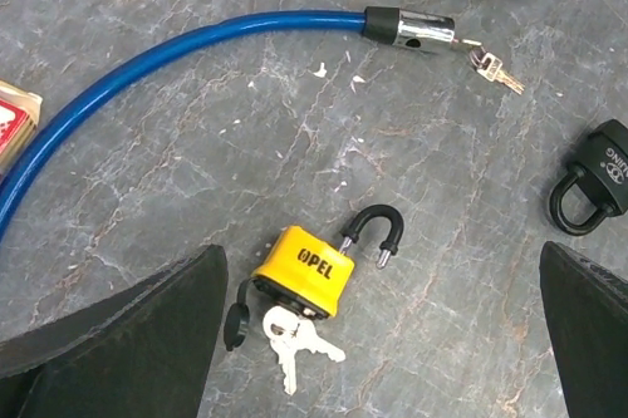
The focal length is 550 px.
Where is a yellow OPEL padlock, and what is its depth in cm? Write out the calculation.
Pixel: (303, 273)
Edge pixels: (295, 226), (326, 317)
Apparent size = √((326 − 295)² + (317 − 226)²) = 96 px
Actual size ≈ 5.3 cm
Depth = focal length × actual size / apparent size = 550 × 5.3 / 96 = 30.4 cm
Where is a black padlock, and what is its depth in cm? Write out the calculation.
Pixel: (613, 172)
Edge pixels: (573, 157), (625, 211)
Apparent size = √((625 − 573)² + (211 − 157)²) = 75 px
Actual size ≈ 5.3 cm
Depth = focal length × actual size / apparent size = 550 × 5.3 / 75 = 38.9 cm
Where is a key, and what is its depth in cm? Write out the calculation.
Pixel: (484, 60)
Edge pixels: (472, 49), (515, 92)
Apparent size = √((515 − 472)² + (92 − 49)²) = 61 px
Actual size ≈ 4.4 cm
Depth = focal length × actual size / apparent size = 550 × 4.4 / 61 = 39.7 cm
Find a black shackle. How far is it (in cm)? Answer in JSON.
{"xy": [373, 211], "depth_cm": 33.0}
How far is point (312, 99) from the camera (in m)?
0.349
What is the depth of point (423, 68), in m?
0.381
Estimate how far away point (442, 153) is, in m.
0.370
